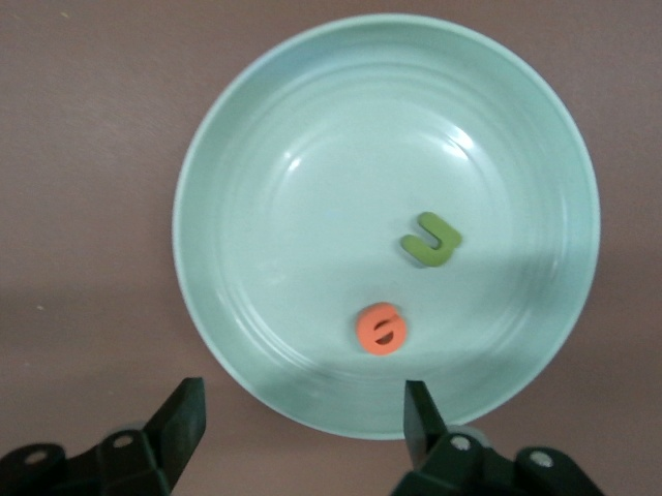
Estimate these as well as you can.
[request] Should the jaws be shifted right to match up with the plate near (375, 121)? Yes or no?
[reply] Yes.
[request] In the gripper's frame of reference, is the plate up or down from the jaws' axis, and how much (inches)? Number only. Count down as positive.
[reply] -4.7
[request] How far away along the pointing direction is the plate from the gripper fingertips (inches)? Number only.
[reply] 1.8
